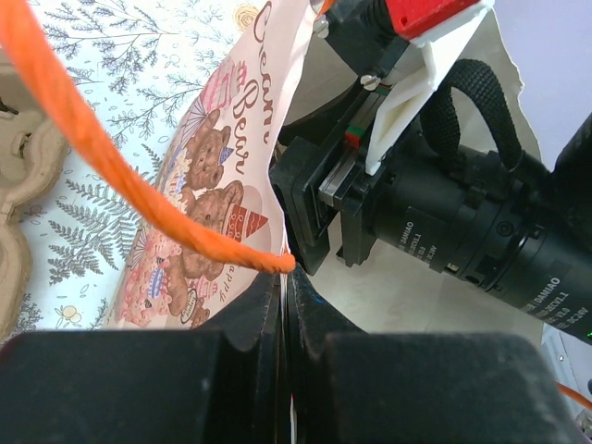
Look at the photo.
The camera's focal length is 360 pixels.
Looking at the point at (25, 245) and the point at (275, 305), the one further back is the point at (25, 245).
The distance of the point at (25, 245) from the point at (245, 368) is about 27.3 cm.
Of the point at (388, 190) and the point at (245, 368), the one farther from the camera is the point at (388, 190).
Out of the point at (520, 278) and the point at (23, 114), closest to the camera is the point at (520, 278).
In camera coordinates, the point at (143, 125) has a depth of 34.0 cm.
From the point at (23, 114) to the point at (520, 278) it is 34.5 cm.
